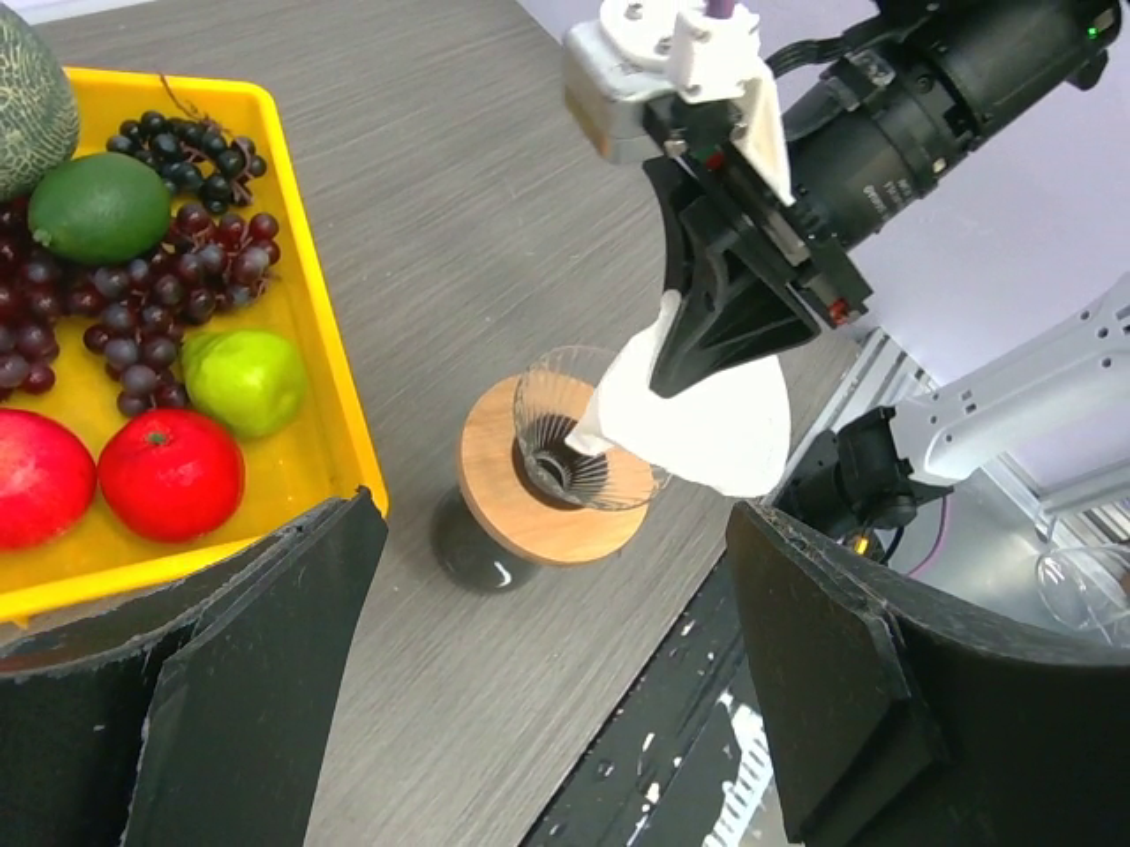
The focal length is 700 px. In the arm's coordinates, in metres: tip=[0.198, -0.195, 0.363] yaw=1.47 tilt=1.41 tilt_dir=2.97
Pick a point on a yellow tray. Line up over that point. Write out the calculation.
Yellow tray: at (320, 457)
Going straight down, the gripper lands at: (337, 712)
Gap right in the picture ≈ -0.038 m
Gap up in the picture ≈ 0.167 m
Picture right, in the arm's axes = (cos(yaw), sin(yaw)) = (cos(1.47), sin(1.47)) = (0.101, 0.995)
Picture up, in the arm's axes = (-sin(yaw), cos(yaw)) = (-0.995, 0.101)
Move = gap right · picture right + gap up · picture up = -0.038 · (0.101, 0.995) + 0.167 · (-0.995, 0.101) = (-0.170, -0.021) m
New position = tip + move = (0.198, -0.195) + (-0.170, -0.021) = (0.028, -0.216) m
Length of the move = √((-0.170)² + (-0.021)²) = 0.171 m
Already lined up (within 0.02 m)? 0.171 ≥ 0.02, so no
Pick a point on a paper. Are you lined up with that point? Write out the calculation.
Paper: at (719, 433)
Going straight down, the gripper lands at: (337, 712)
Gap right in the picture ≈ 0.128 m
Gap up in the picture ≈ 0.101 m
Picture right, in the arm's axes = (cos(yaw), sin(yaw)) = (cos(1.47), sin(1.47)) = (0.101, 0.995)
Picture up, in the arm's axes = (-sin(yaw), cos(yaw)) = (-0.995, 0.101)
Move = gap right · picture right + gap up · picture up = 0.128 · (0.101, 0.995) + 0.101 · (-0.995, 0.101) = (-0.088, 0.138) m
New position = tip + move = (0.198, -0.195) + (-0.088, 0.138) = (0.110, -0.057) m
Length of the move = √((-0.088)² + 0.138²) = 0.164 m
Lined up (within 0.02 m)? 0.164 ≥ 0.02, so no
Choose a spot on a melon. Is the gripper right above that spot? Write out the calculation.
Melon: at (37, 96)
Going straight down, the gripper lands at: (337, 712)
Gap right in the picture ≈ -0.230 m
Gap up in the picture ≈ 0.301 m
Picture right, in the arm's axes = (cos(yaw), sin(yaw)) = (cos(1.47), sin(1.47)) = (0.101, 0.995)
Picture up, in the arm's axes = (-sin(yaw), cos(yaw)) = (-0.995, 0.101)
Move = gap right · picture right + gap up · picture up = -0.230 · (0.101, 0.995) + 0.301 · (-0.995, 0.101) = (-0.323, -0.198) m
New position = tip + move = (0.198, -0.195) + (-0.323, -0.198) = (-0.125, -0.393) m
Length of the move = √((-0.323)² + (-0.198)²) = 0.379 m
Lined up (within 0.02 m)? 0.379 ≥ 0.02, so no
